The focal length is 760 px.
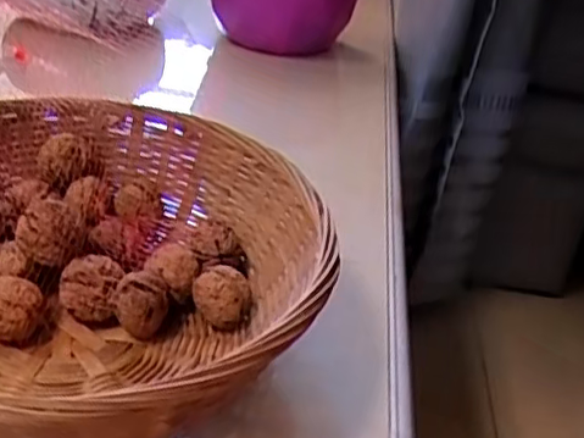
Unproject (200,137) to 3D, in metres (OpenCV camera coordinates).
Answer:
(-0.058, -0.052, 0.477)

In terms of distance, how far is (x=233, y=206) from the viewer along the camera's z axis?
0.471 m

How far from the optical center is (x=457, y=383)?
125.2 cm

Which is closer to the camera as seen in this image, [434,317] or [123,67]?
[123,67]

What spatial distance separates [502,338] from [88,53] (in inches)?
34.69

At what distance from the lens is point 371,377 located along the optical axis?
41.1 cm

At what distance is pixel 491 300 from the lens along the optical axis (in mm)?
1417

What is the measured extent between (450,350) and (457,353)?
0.041ft

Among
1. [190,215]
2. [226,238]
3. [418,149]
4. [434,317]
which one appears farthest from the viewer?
[434,317]

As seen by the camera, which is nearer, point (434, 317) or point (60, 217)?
point (60, 217)

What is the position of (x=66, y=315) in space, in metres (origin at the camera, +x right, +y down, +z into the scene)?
(-0.120, 0.051, 0.398)

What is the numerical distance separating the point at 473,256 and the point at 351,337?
0.981 meters

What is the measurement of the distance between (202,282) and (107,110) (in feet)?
0.478

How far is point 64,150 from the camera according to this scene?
453 mm

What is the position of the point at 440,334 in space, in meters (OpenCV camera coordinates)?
(0.253, 0.197, 1.298)

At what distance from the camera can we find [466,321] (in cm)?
133.3

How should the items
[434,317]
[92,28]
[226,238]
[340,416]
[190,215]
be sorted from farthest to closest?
[434,317], [92,28], [190,215], [226,238], [340,416]

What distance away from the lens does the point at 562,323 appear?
4.637 ft

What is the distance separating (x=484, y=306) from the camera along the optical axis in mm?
1394

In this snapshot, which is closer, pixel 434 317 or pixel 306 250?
pixel 306 250

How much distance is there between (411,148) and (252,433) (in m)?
0.841

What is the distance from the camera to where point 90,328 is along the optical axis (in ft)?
1.316

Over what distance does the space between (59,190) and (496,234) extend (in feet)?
3.554
